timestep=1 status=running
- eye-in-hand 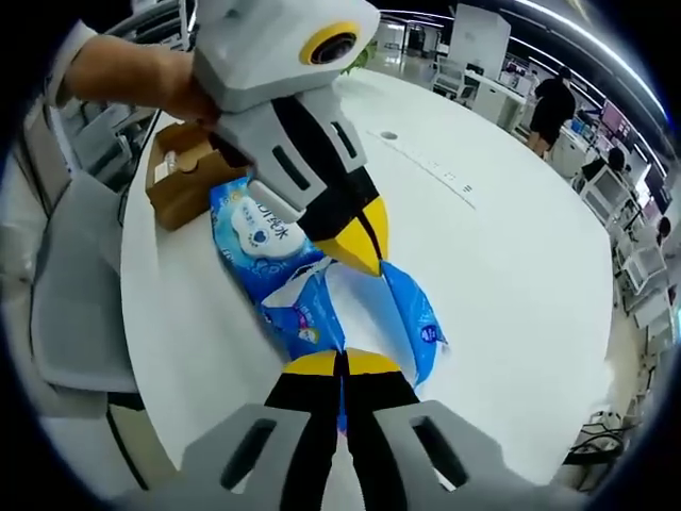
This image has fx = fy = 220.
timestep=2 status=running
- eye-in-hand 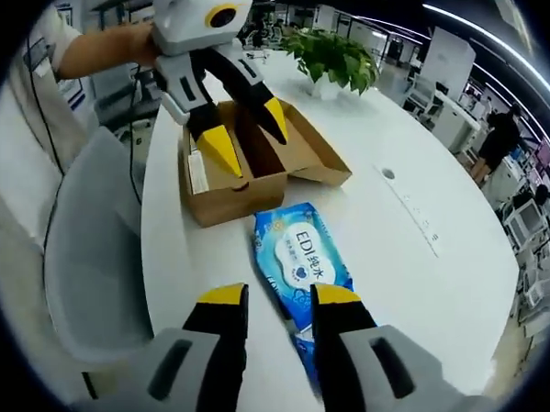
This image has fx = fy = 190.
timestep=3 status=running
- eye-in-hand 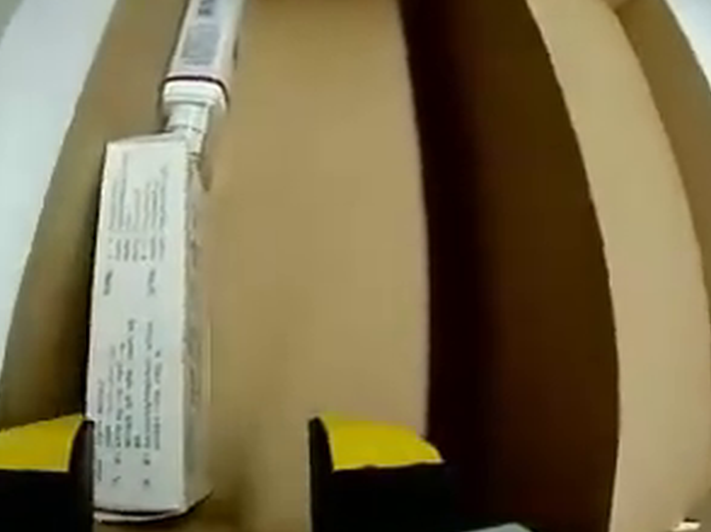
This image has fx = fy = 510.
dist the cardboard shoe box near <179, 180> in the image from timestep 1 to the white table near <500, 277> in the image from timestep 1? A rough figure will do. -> 47 cm
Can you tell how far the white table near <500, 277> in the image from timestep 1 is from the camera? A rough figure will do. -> Depth: 25 cm.
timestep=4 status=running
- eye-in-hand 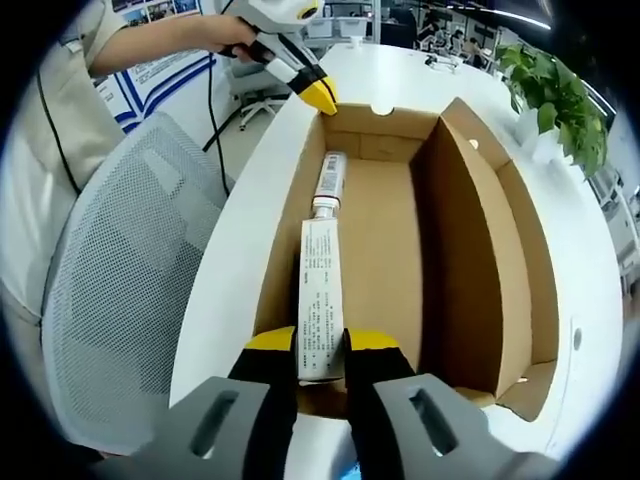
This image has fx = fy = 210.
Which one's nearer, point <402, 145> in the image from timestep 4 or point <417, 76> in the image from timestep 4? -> point <402, 145> in the image from timestep 4
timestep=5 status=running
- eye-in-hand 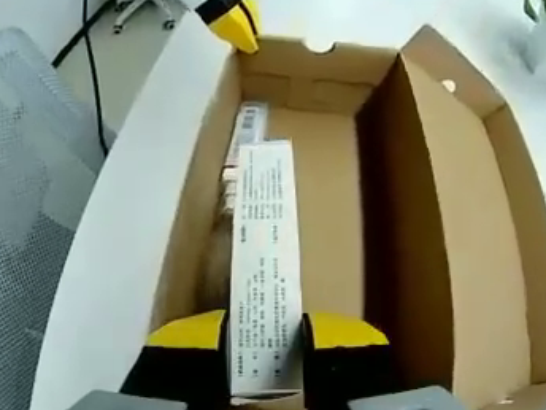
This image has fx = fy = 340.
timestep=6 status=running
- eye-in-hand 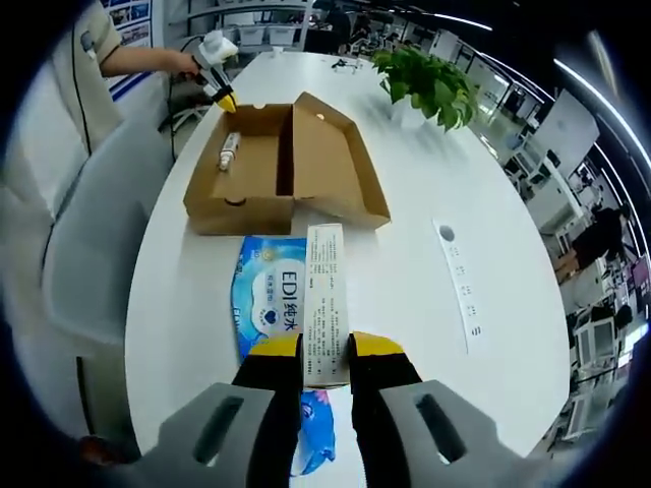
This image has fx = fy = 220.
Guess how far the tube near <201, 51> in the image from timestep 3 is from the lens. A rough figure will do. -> 21 cm or so.
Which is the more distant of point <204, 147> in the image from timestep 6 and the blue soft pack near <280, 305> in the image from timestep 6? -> Point <204, 147> in the image from timestep 6 is the farther one.
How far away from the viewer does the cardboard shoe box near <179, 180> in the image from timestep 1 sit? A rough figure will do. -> About 24 cm from the camera.
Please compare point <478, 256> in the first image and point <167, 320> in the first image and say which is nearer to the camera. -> Point <167, 320> in the first image is nearer the lens.
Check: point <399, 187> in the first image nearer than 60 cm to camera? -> yep
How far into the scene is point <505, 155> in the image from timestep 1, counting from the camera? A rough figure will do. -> Roughly 47 cm.
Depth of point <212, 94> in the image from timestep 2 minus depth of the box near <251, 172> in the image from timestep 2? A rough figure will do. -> Roughly 25 cm farther from the camera.
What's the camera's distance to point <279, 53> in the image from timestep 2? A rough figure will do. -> 132 cm, roughly.
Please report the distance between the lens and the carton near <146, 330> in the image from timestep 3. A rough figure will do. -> That's 13 cm.
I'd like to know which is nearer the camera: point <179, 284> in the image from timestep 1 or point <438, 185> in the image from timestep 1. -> That's point <179, 284> in the image from timestep 1.
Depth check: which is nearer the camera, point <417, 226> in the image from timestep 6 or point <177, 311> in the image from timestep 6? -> Closer: point <177, 311> in the image from timestep 6
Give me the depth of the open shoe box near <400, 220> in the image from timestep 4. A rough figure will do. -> Its depth is about 23 cm.
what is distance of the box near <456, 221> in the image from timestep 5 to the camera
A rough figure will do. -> 20 cm from the camera.
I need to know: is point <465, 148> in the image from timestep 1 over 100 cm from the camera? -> nope
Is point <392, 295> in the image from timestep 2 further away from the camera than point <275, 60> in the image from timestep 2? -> nope
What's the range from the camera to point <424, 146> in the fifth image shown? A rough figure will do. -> Looks like 22 cm.
